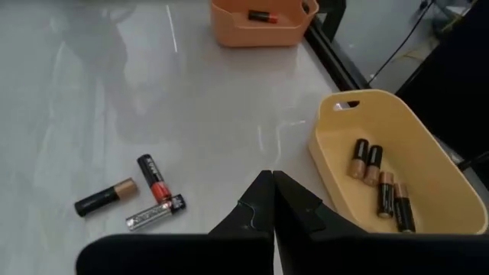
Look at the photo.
Which way to the orange bin @ [228, 27] from the tool tip, left or right? -> left
Operator question: is the yellow bin @ [435, 165] on the right of the gripper? Reply YES or NO. -> YES
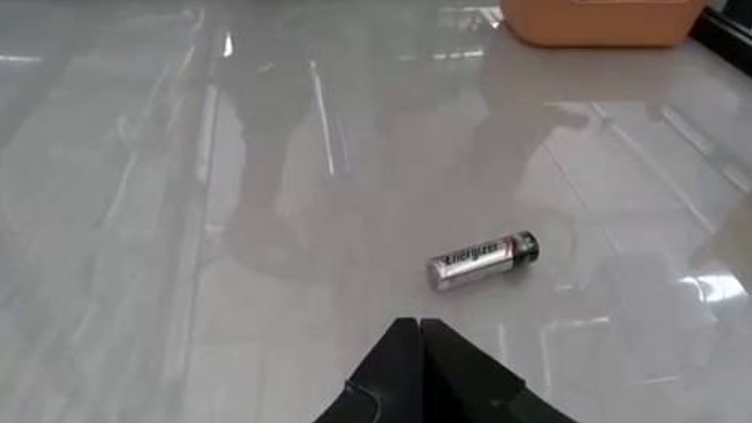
Which way to the silvery battery from the tool tip, left or right? -> right
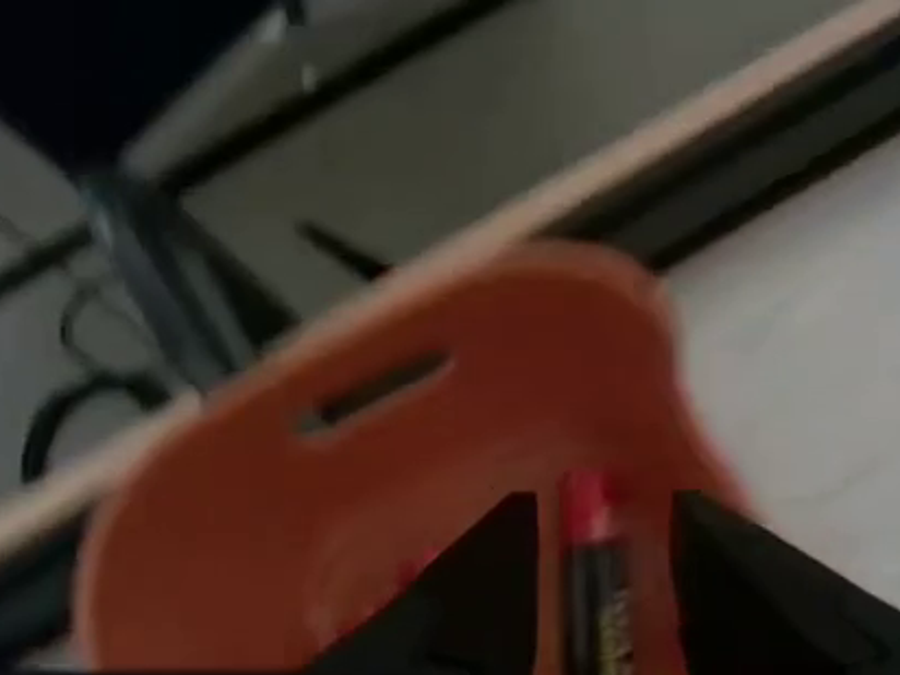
Which way to the round orange plastic bin @ [267, 503] from the tool tip, left or right? -> left
